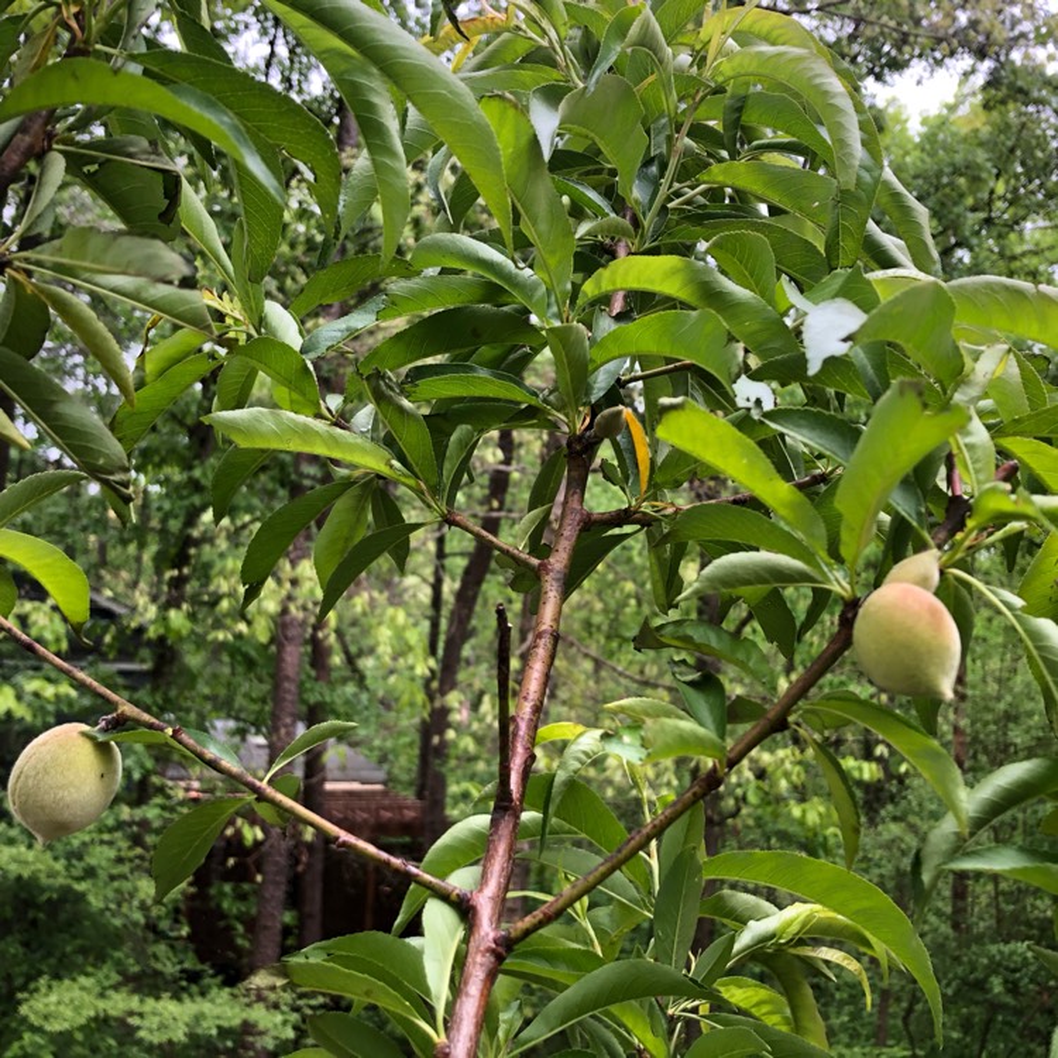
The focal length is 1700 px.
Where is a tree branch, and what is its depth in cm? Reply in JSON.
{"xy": [691, 792], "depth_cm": 62.5}
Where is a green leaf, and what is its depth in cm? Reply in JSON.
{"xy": [837, 900], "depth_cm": 66.6}
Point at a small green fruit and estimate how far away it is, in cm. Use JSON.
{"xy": [64, 782], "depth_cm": 69.9}
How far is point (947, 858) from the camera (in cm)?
60.7
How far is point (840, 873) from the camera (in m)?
0.664
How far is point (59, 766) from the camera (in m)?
0.699
